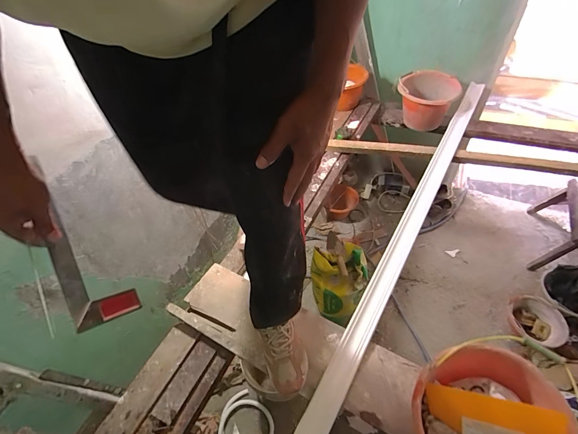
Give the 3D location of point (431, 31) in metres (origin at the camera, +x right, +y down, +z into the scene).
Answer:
(0.717, -0.931, 1.545)

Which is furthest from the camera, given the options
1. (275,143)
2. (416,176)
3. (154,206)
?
(416,176)

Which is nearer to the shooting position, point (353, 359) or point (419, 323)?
point (353, 359)

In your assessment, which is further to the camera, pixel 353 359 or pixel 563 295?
pixel 563 295

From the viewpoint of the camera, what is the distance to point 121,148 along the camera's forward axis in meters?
1.047

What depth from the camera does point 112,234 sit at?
3.635ft

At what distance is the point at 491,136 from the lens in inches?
59.61

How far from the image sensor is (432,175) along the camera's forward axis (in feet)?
3.766

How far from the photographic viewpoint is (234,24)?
39.3 cm

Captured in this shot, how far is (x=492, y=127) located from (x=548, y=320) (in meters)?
0.992

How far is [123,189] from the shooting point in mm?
1111

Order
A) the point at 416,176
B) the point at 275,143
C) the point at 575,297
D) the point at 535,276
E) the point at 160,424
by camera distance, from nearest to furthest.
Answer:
the point at 275,143
the point at 160,424
the point at 575,297
the point at 535,276
the point at 416,176

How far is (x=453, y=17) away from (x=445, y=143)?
2.319ft

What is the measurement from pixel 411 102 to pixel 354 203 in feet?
2.591

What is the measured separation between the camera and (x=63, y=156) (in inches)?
35.18

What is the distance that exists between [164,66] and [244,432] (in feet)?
5.055

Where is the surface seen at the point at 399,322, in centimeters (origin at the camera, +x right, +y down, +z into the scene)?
(60.2, 57.3, 164.0)

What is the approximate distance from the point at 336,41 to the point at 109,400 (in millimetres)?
1084

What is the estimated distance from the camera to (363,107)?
63.54 inches

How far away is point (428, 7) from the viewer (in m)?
1.475

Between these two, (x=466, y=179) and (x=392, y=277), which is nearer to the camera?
(x=392, y=277)

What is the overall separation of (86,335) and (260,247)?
3.056 ft

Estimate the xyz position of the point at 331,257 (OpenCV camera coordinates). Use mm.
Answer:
(210, 203, 1502)
